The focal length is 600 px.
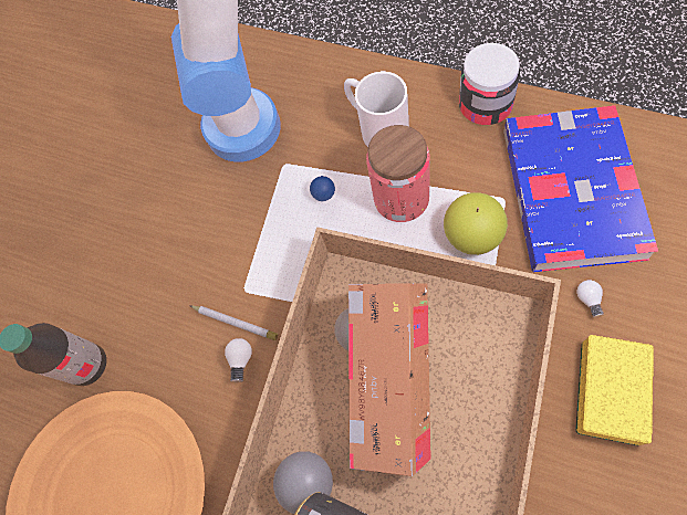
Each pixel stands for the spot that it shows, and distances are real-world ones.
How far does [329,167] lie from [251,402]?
34.5 centimetres

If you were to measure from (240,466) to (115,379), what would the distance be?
23.9cm

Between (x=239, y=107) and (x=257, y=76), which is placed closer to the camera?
(x=239, y=107)

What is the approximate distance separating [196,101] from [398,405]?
17.54 inches

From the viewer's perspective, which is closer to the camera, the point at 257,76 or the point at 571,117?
the point at 571,117

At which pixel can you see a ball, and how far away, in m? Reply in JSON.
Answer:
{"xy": [322, 188], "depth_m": 0.822}

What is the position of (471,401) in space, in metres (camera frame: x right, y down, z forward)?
(0.155, 0.173, 0.728)

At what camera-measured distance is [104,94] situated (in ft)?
3.193

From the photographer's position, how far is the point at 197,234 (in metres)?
0.860

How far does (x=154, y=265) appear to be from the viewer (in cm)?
85.1

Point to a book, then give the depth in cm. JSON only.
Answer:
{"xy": [578, 190], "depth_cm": 77.4}

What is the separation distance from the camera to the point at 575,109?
85.3cm

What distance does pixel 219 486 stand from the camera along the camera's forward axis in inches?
28.94

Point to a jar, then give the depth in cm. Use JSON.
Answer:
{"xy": [489, 83], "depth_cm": 77.7}

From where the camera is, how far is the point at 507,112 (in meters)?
0.842

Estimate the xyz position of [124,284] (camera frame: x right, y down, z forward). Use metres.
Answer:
(-0.306, 0.037, 0.847)

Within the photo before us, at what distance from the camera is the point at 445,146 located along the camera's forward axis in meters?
0.859

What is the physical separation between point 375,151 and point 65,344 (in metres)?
0.431

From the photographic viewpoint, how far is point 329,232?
0.752 metres
